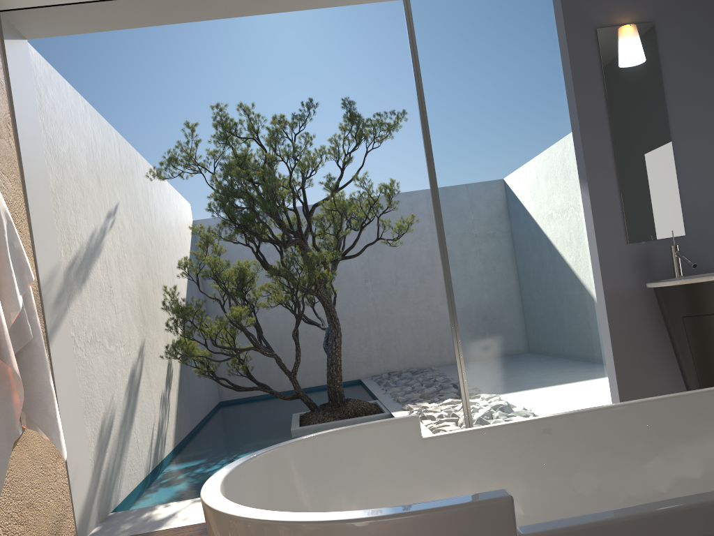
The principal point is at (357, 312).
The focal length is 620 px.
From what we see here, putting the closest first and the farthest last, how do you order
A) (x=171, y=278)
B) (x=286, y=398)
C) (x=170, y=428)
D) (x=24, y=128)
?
(x=24, y=128)
(x=170, y=428)
(x=286, y=398)
(x=171, y=278)

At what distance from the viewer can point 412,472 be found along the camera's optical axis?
6.26 ft

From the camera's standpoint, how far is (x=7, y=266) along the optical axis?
2853mm

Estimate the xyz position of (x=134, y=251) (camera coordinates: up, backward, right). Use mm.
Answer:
(554, -5593, -2021)

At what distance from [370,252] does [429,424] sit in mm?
4625

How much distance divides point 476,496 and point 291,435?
509 cm

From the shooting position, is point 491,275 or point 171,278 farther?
point 171,278

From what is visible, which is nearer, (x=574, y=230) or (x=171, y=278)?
(x=574, y=230)

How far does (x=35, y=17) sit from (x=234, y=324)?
3454 mm

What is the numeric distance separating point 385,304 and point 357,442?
25.1ft

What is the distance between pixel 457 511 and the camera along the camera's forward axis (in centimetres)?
105

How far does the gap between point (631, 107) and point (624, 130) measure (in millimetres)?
147

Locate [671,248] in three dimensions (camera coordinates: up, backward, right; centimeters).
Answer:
(36, -352, 179)

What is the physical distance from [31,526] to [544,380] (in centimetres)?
284

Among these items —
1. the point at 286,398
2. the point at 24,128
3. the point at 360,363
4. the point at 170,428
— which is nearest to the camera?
the point at 24,128

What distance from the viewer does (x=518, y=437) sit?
1.95m

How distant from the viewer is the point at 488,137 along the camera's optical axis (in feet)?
12.0

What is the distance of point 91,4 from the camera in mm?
3493

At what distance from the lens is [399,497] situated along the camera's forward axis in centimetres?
190

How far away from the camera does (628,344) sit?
3.61 meters

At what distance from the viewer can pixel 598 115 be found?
3608mm

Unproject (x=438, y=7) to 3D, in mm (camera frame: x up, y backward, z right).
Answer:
(1805, -3647, 485)

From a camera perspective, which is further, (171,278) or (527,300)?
(171,278)
